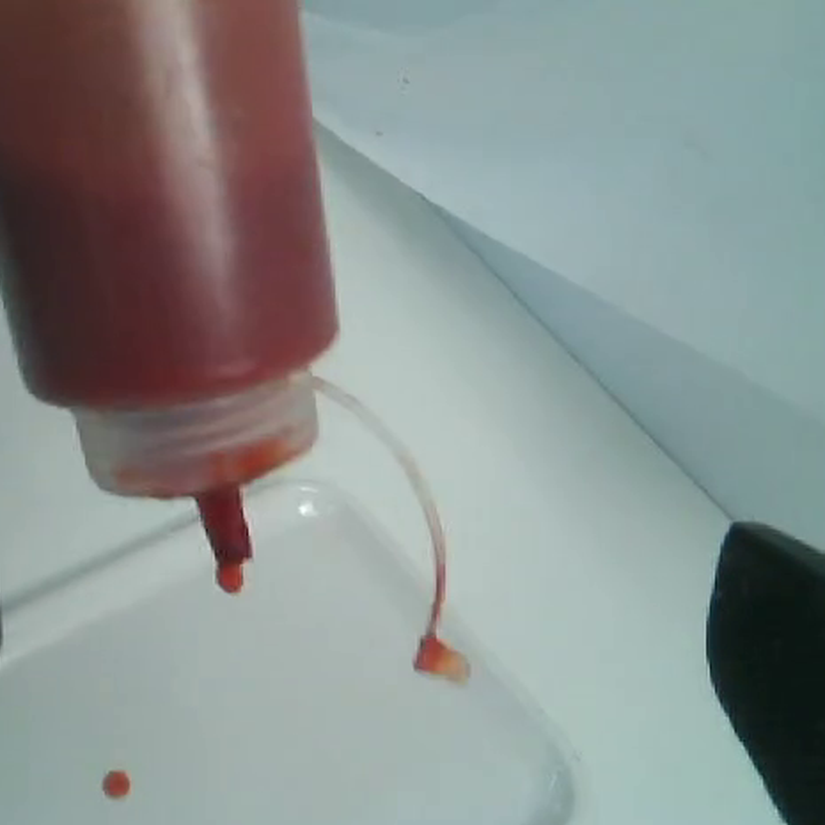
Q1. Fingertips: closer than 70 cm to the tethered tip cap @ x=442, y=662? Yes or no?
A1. yes

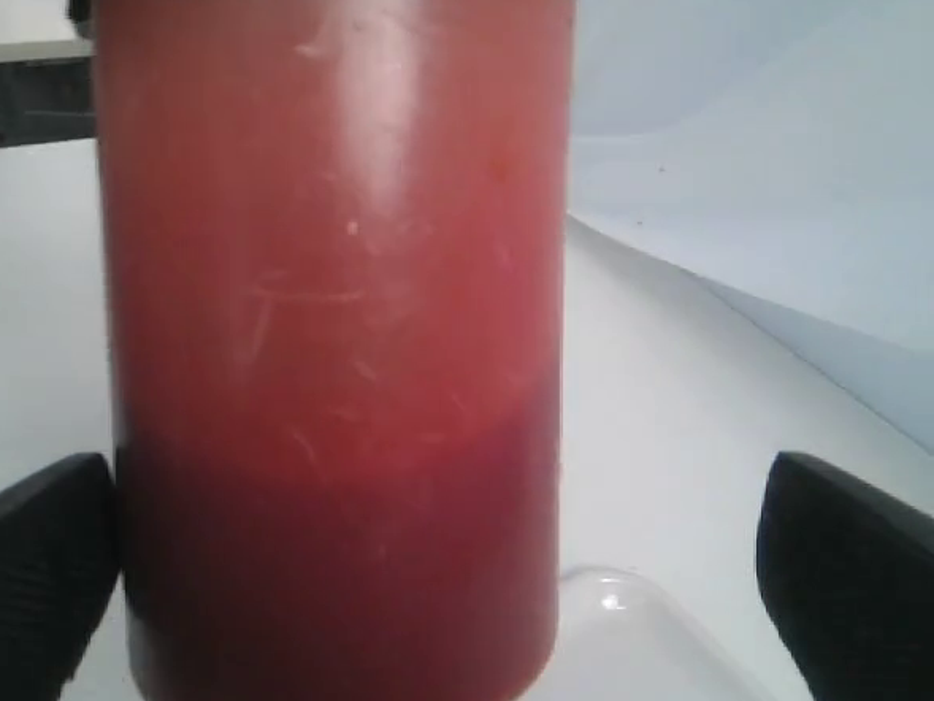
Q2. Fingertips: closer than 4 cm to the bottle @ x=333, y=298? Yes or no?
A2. no

